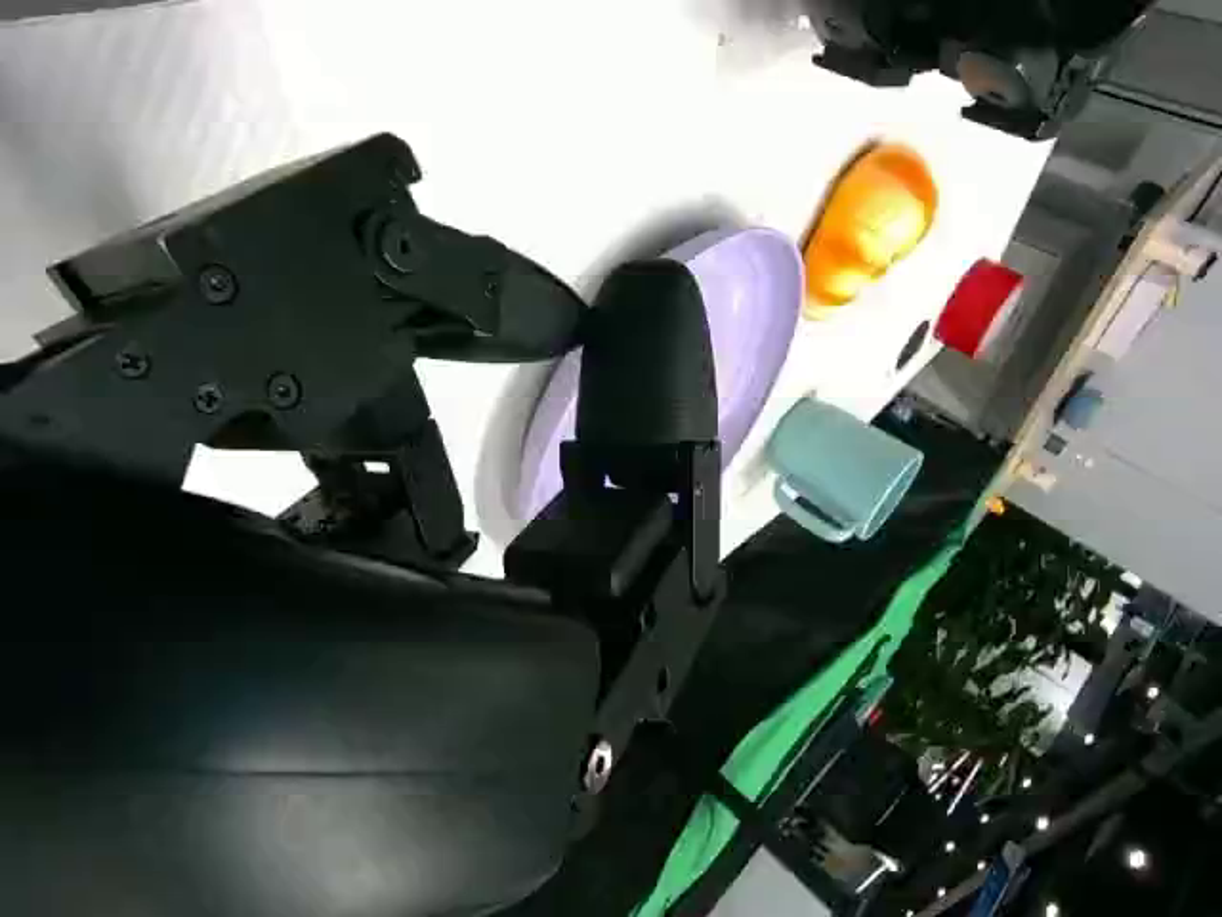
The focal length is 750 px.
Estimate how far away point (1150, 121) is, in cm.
214.0
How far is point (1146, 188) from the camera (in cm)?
191.0
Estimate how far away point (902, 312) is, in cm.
65.5
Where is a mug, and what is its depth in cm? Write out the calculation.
Pixel: (846, 472)
Edges: (806, 527), (861, 422)
Size in the image = sqrt((861 - 806)^2 + (527 - 422)^2) = 119 px
Actual size ≈ 8.7 cm
Distance = focal length * actual size / size in the image = 750 * 8.7 / 119 = 54.8 cm
